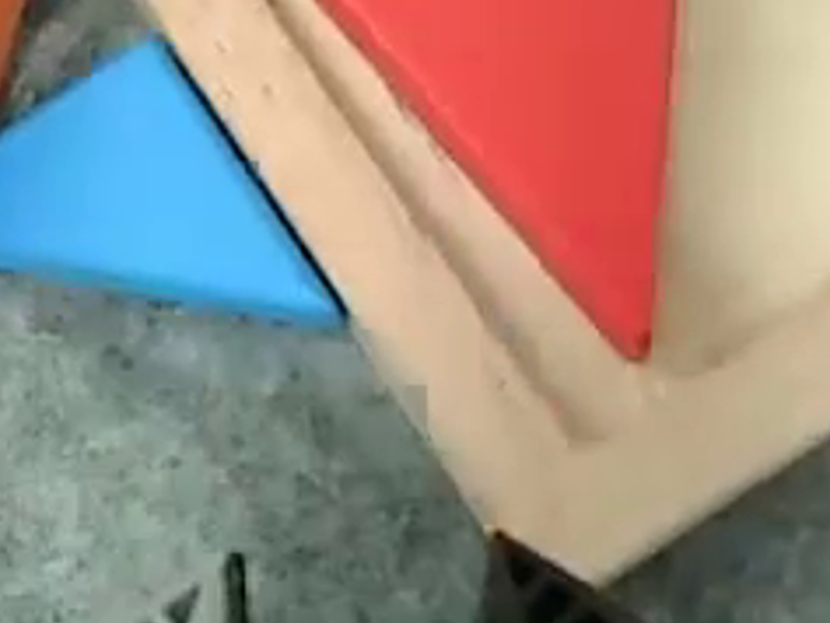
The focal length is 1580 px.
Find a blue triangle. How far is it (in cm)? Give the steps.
Position in the image: (127, 197)
Opposite edges: (148, 296), (188, 75)
Apparent size = √((188 − 148)² + (296 − 75)²) = 225 px
True size ≈ 2.2 cm
Depth = focal length × true size / apparent size = 1580 × 2.2 / 225 = 15.4 cm
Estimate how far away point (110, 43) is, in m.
0.164
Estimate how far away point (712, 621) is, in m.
0.147
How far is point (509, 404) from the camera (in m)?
0.150
